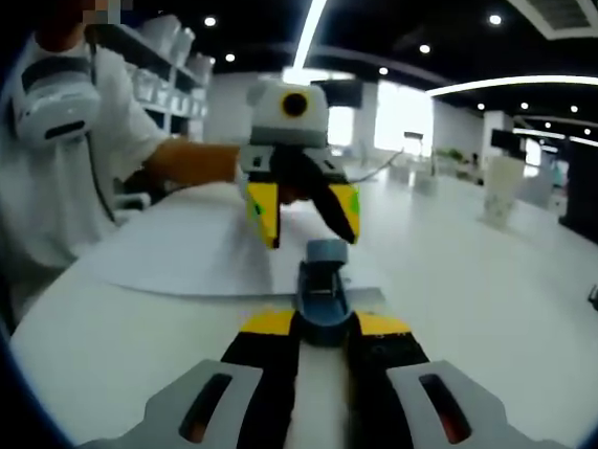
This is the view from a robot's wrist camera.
| the spot at 288,58 compared to the spot at 482,306, nearer | The spot at 482,306 |
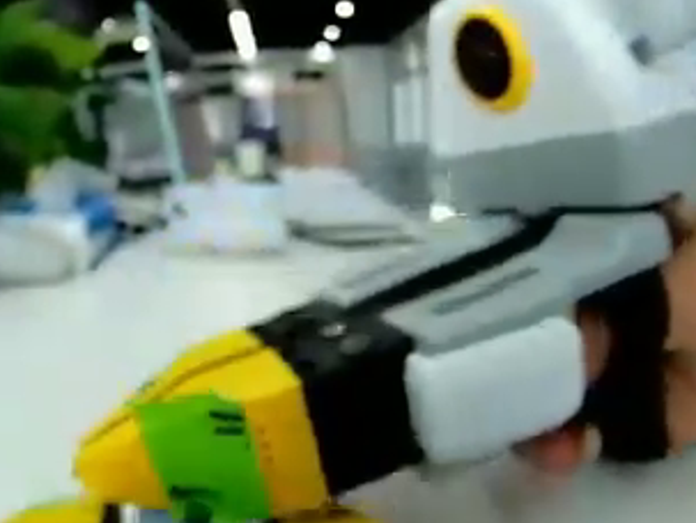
| the spot at 281,111 compared to the spot at 497,221, nearer | The spot at 497,221 |
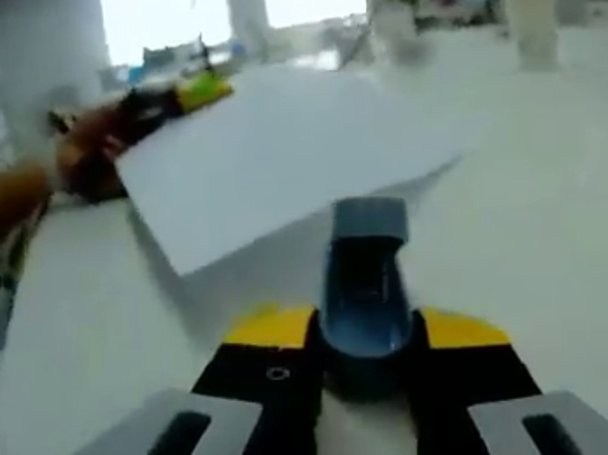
| the spot at 113,391 compared to the spot at 405,424, nearer | The spot at 405,424 |
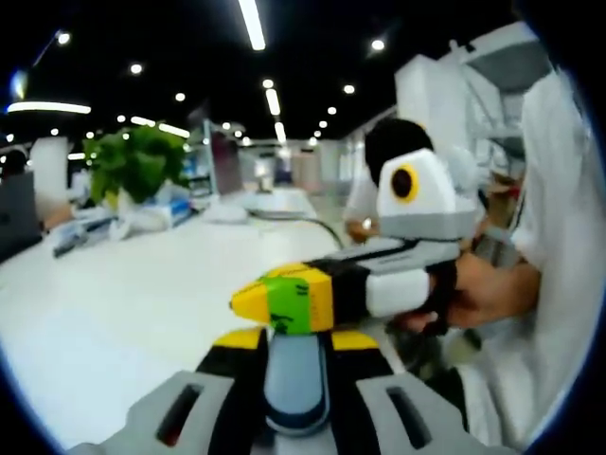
| the leafy green potted plant at pixel 137,163 compared to the spot at 283,100, nearer | The leafy green potted plant at pixel 137,163 |
